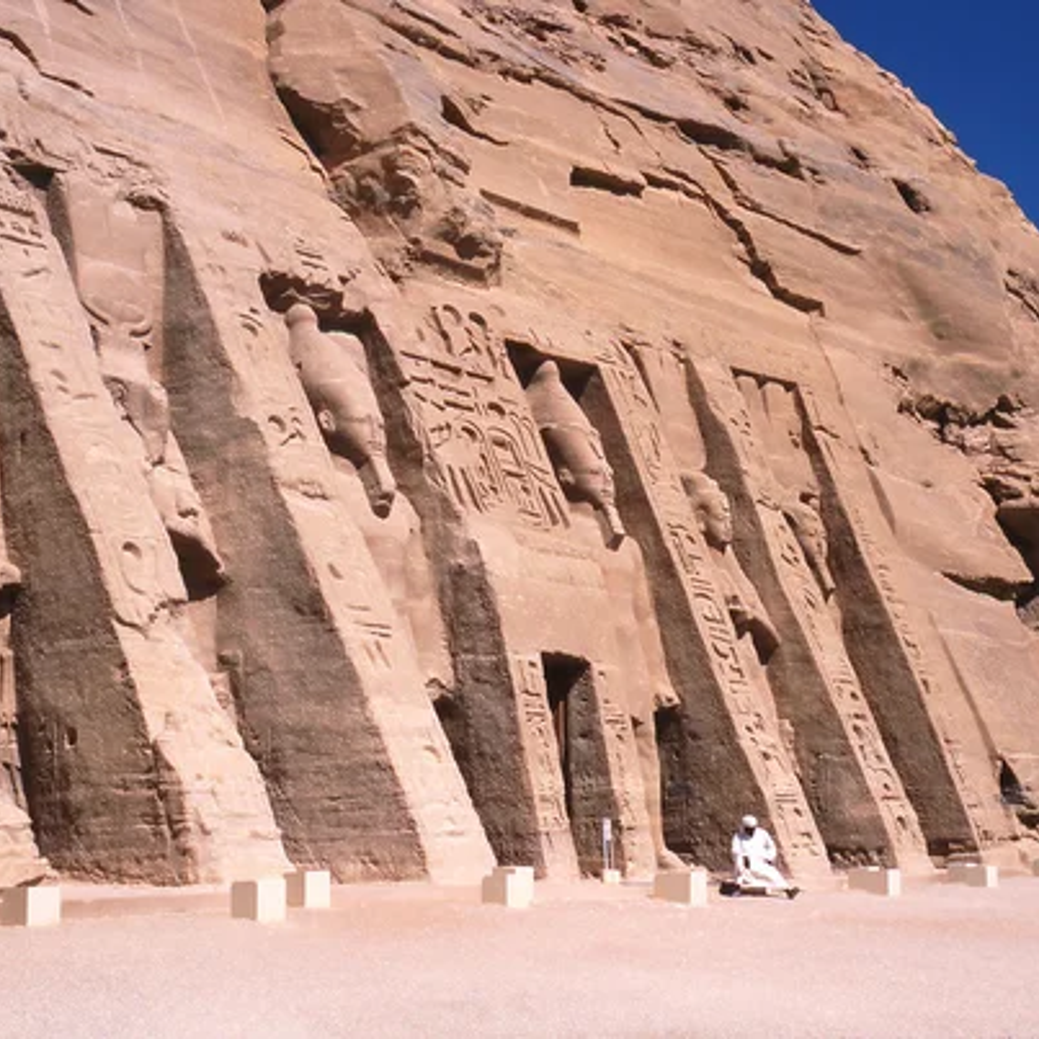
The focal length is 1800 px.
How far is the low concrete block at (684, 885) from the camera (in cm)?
1282.8
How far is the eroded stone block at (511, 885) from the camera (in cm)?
1145.3
